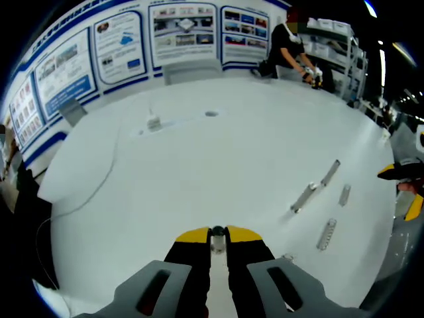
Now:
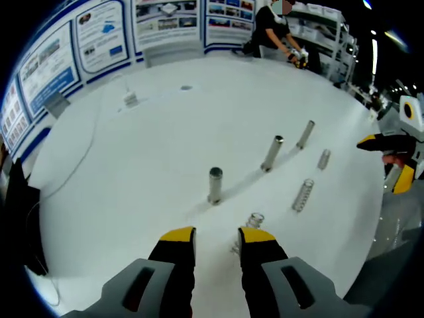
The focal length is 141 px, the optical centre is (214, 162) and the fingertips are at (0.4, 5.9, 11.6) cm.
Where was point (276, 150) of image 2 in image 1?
[308, 195]
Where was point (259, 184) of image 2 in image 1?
[289, 225]
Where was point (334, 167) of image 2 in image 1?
[353, 201]
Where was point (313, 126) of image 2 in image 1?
[338, 166]
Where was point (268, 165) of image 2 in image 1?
[298, 207]
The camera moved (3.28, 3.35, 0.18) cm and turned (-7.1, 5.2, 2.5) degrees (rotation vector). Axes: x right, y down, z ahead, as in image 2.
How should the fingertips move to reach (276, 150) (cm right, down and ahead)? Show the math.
Match in image 1: (308, 195)
Lens distortion: too large to triangulate
Estimated depth ≈ 15.9 cm
Right of the camera ≈ 7.5 cm
Down from the camera ≈ -1.5 cm
From the fingertips = (right, down, depth) - fingertips = (7.5, -1.5, 15.9) - (0.4, 5.9, 11.6) = (7.1, -7.4, 4.3) cm
Between the fingers? no
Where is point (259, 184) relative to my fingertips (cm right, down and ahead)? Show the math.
Match in image 1: (289, 225)
Lens distortion: too large to triangulate
Estimated depth ≈ 17.8 cm
Right of the camera ≈ 5.9 cm
Down from the camera ≈ 2.9 cm
From the fingertips = (right, down, depth) - fingertips = (5.9, 2.9, 17.8) - (0.4, 5.9, 11.6) = (5.5, -3.0, 6.2) cm
Between the fingers? no
